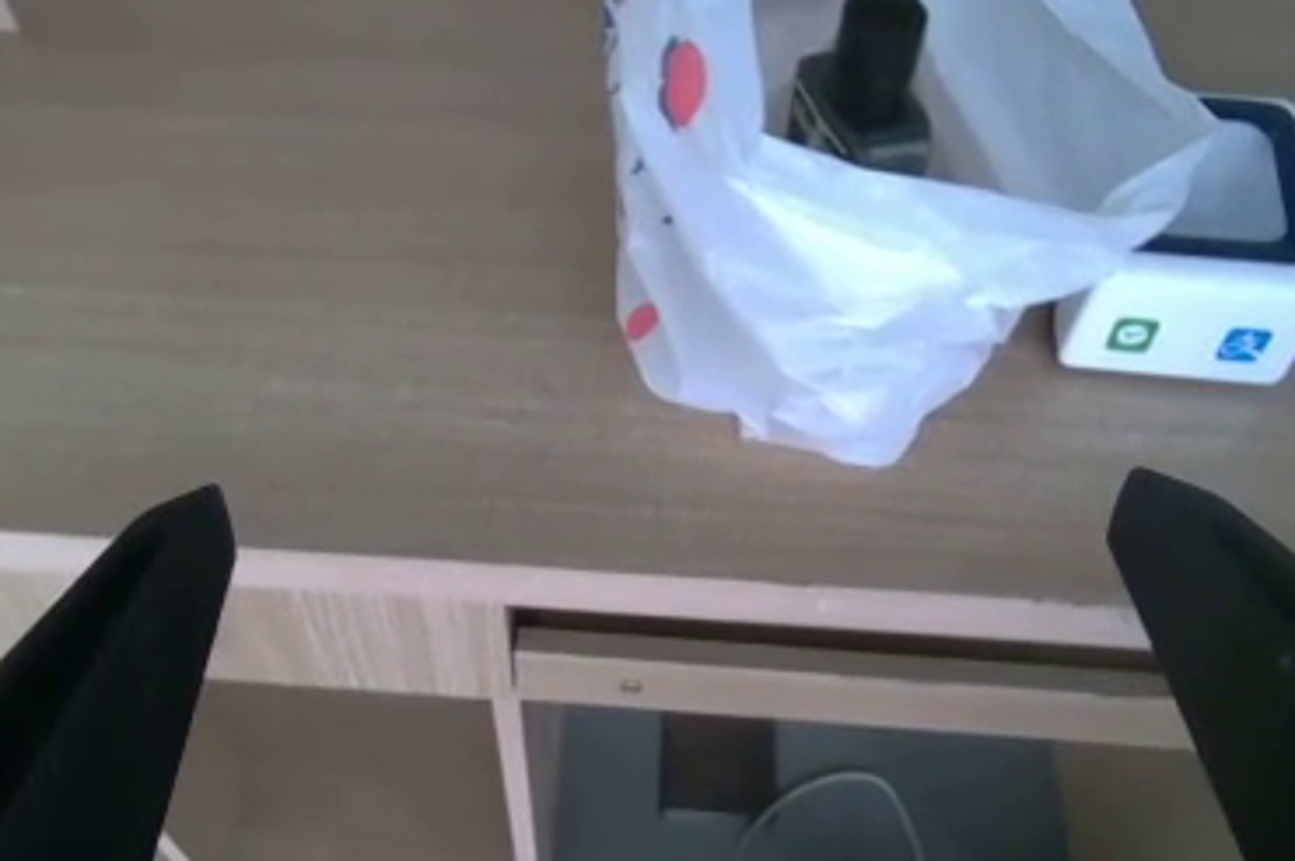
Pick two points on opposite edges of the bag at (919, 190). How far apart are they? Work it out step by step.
True span ~ 20.1 cm
Endpoints: (621, 190), (1188, 190)
Apparent span = 1188 - 621 = 567 px
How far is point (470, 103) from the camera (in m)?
0.60
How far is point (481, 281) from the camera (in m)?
0.52
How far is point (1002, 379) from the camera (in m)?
0.49
